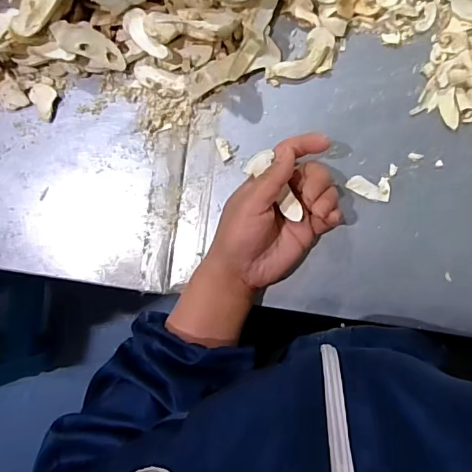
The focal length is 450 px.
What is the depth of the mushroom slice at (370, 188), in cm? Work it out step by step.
Opposite edges: (345, 186), (390, 190)
Actual size: about 4.3 cm
Size in pixels = sqrt((390 - 345)^2 + (190 - 186)^2) = 45 px
Distance = focal length * actual size / size in pixels = 450 * 4.3 / 45 = 43.0 cm
